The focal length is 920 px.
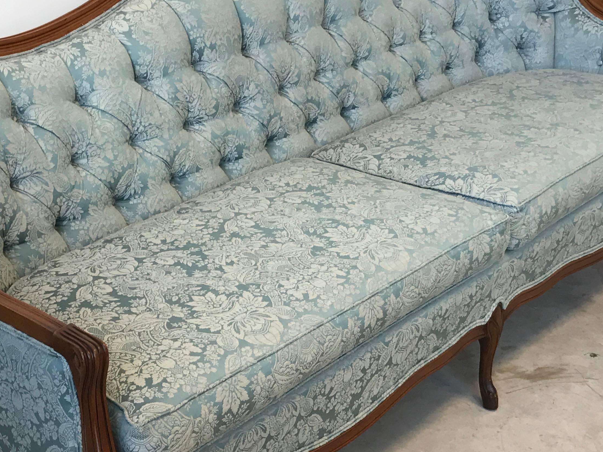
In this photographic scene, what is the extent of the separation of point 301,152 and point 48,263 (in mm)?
743

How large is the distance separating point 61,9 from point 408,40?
36.3 inches

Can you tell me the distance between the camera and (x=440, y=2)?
261 cm

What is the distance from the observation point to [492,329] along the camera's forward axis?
196 centimetres

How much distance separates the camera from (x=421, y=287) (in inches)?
66.3

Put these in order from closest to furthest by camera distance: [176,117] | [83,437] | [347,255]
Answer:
[83,437], [347,255], [176,117]

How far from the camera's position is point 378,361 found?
1662 mm

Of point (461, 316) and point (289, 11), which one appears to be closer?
point (461, 316)

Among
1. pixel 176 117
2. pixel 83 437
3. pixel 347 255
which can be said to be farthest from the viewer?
pixel 176 117

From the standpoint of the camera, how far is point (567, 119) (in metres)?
2.27

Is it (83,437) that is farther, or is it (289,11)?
(289,11)

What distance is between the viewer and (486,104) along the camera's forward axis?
2.40m

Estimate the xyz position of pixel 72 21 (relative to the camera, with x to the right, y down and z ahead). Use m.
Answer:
(-0.46, -0.41, 1.88)

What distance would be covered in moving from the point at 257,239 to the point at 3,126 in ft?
1.67

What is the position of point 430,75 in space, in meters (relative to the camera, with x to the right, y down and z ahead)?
(0.35, -0.41, 2.56)

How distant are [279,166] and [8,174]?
63 cm

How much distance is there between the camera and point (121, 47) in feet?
6.17

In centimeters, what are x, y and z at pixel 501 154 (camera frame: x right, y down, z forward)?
(44, -16, 208)

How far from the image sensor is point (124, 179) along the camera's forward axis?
185cm

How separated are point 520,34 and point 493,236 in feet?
3.79

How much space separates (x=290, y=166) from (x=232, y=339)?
736mm

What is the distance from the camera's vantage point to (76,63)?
182cm

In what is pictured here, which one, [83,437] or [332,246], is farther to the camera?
[332,246]
